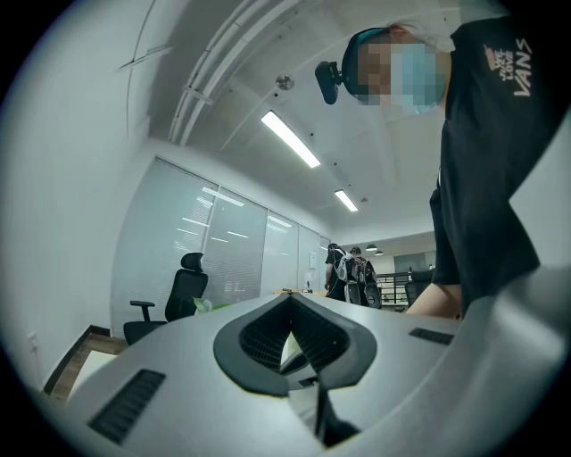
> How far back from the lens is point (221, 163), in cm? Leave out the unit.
221.7
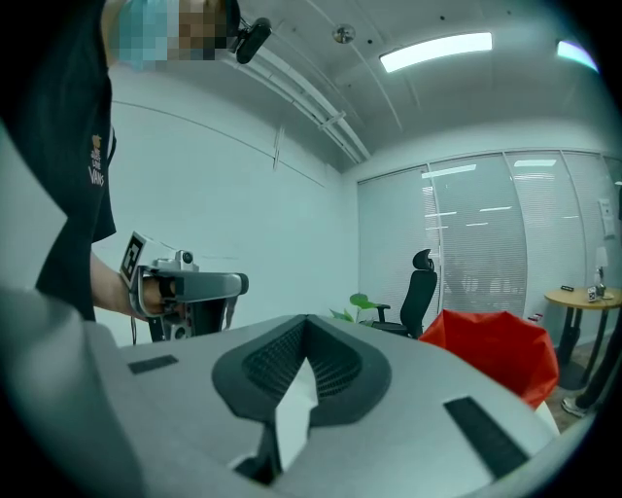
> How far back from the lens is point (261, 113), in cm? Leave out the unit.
134.6
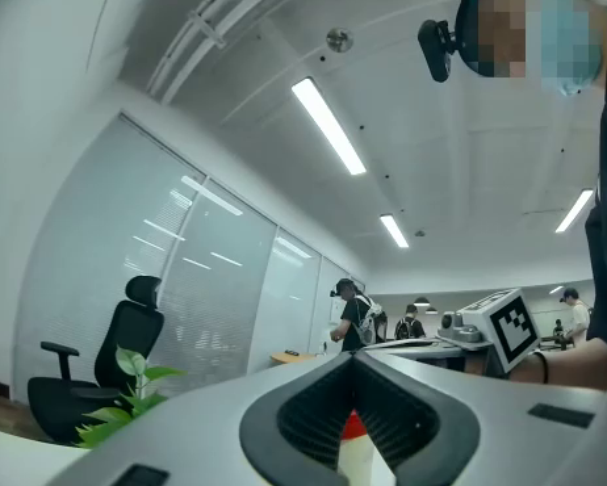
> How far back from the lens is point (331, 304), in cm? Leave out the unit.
353.7
